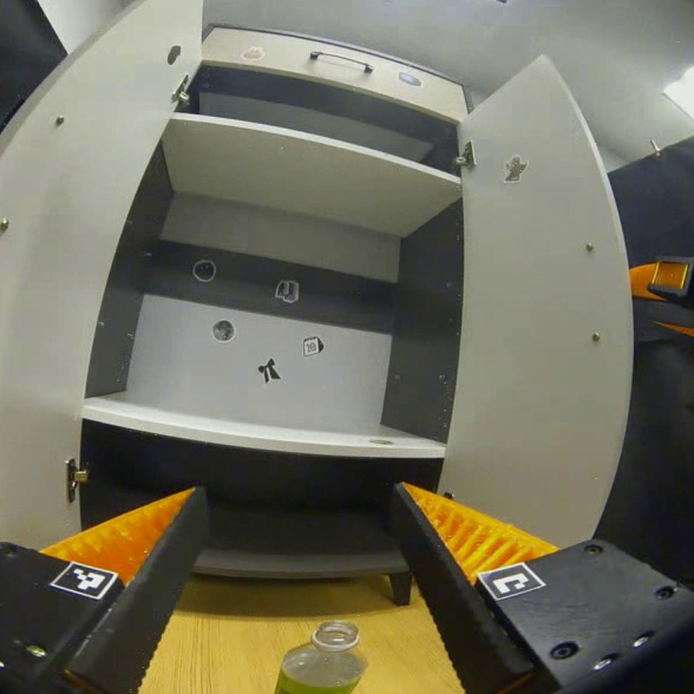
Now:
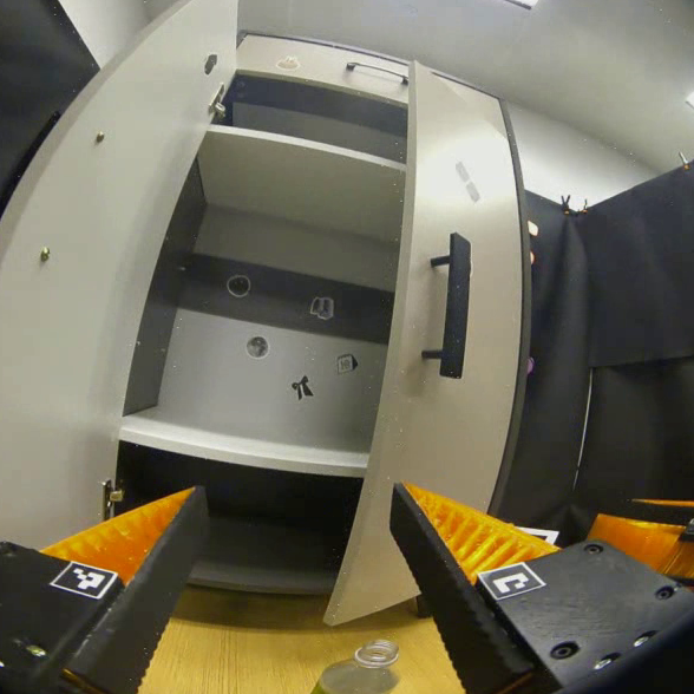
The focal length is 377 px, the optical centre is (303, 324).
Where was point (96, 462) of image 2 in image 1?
[59, 441]
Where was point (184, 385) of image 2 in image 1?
[152, 368]
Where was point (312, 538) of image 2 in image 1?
[288, 520]
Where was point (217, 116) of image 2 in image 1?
[181, 104]
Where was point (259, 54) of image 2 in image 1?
[224, 46]
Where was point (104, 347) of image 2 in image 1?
[65, 325]
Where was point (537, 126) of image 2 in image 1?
[505, 114]
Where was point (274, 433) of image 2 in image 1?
[243, 414]
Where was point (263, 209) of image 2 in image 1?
[229, 195]
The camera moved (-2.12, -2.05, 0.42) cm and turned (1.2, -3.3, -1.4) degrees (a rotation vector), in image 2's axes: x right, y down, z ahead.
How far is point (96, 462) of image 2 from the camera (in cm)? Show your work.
In image 1: (59, 441)
Lens distortion: too large to triangulate
Depth by eye ≈ 29.3 cm
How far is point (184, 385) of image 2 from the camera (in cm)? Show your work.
In image 1: (152, 368)
Lens distortion: too large to triangulate
Depth by eye ≈ 64.4 cm
